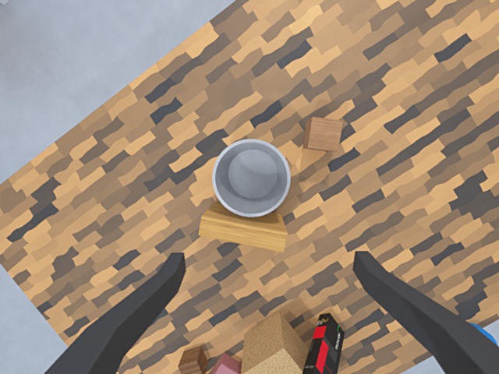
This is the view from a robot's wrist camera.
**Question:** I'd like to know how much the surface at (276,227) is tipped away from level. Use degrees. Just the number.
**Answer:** 89

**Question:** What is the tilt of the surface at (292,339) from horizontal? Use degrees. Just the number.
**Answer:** 90

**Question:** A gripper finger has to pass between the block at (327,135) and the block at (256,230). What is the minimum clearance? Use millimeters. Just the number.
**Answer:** 118

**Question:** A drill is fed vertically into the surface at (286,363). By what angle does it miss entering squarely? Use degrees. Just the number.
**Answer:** 0

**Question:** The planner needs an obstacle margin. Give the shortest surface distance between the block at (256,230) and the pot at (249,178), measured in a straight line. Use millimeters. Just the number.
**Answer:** 7

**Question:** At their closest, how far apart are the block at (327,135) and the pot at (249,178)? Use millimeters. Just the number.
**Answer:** 42

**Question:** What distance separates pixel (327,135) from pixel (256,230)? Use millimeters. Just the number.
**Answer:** 175

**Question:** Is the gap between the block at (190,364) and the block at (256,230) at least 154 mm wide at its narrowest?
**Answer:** Yes

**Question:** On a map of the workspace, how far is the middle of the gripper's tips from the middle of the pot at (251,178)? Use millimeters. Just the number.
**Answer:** 39

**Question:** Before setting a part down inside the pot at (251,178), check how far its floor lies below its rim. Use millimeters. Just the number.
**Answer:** 80

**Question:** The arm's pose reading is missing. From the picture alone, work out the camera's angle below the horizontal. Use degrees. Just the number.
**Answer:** 82

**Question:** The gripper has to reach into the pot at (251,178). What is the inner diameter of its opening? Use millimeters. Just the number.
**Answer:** 98

